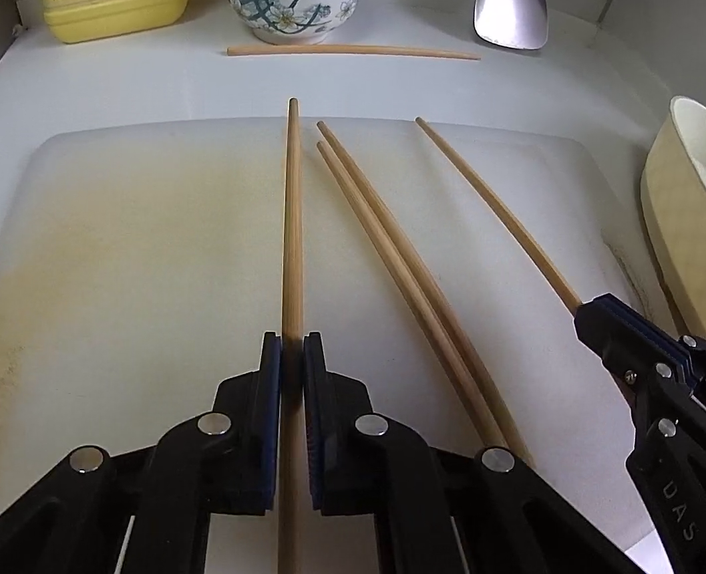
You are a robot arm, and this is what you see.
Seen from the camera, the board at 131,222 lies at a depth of 6.9 inches.
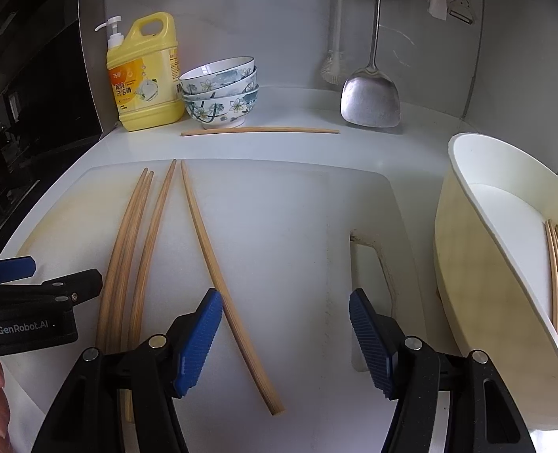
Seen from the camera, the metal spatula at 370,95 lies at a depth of 12.2 inches.
